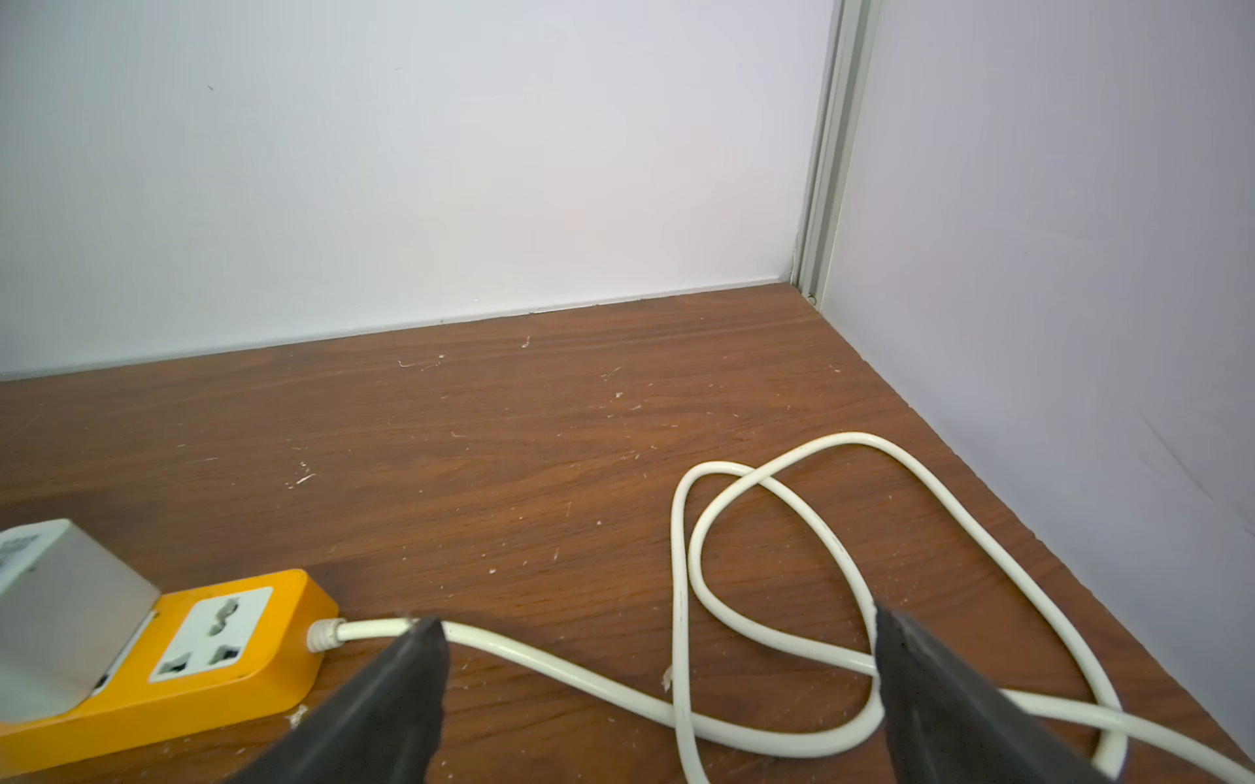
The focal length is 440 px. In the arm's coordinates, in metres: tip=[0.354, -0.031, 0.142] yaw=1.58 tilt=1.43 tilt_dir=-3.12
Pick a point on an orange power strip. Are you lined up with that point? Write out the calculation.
Orange power strip: at (170, 669)
Going straight down, the gripper lands: below the picture
Gap right in the picture ≈ -0.222 m
Gap up in the picture ≈ 0.044 m
Picture right, in the arm's axes = (cos(yaw), sin(yaw)) = (cos(1.58), sin(1.58)) = (-0.009, 1.000)
Picture up, in the arm's axes = (-sin(yaw), cos(yaw)) = (-1.000, -0.009)
Move = gap right × picture right + gap up × picture up = -0.222 × (-0.009, 1.000) + 0.044 × (-1.000, -0.009) = (-0.042, -0.222) m
Goal = tip + move = (0.354, -0.031) + (-0.042, -0.222) = (0.312, -0.253) m
Distance to move = √((-0.042)² + (-0.222)²) = 0.226 m
Lined up (within 0.02 m)? 0.226 ≥ 0.02, so no
